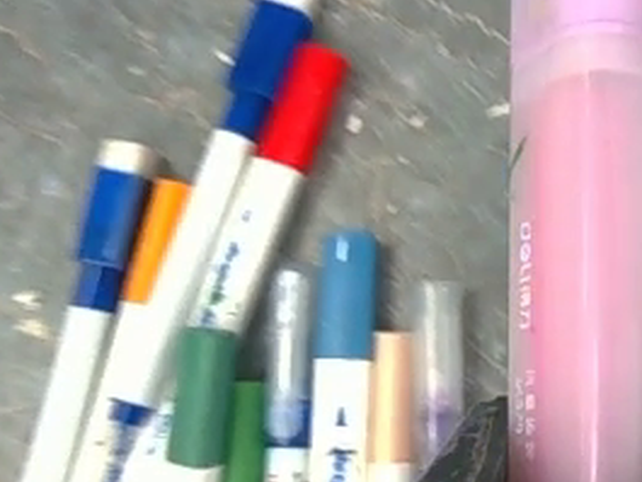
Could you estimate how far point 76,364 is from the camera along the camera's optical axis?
26.1 centimetres

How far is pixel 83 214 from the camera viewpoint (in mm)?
279

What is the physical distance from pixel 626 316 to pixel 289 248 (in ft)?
0.50

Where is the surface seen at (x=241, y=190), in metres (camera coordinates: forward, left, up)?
(0.261, 0.017, 0.012)

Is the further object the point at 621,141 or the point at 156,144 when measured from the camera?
the point at 156,144

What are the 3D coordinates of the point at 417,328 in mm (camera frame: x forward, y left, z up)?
(250, -23, -21)

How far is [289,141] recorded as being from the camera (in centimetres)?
25.8

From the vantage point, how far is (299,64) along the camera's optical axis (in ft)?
0.86

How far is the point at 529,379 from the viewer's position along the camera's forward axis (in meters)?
0.12

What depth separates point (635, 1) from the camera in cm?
12.7

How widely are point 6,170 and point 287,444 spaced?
10.0cm

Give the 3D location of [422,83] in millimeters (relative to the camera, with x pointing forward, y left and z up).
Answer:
(265, -26, 39)

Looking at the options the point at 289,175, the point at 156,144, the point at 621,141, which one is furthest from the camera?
the point at 156,144

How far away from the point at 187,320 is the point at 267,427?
0.03 meters

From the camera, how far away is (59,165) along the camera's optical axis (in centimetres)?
28.3

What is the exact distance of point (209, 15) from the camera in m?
0.28

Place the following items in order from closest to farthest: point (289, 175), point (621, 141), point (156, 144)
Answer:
1. point (621, 141)
2. point (289, 175)
3. point (156, 144)

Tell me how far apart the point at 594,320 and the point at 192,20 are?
186 mm

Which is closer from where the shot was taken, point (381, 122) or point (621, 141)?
point (621, 141)

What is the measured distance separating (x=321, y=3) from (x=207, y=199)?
58 mm

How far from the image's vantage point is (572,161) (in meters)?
0.12

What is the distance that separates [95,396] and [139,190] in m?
0.05
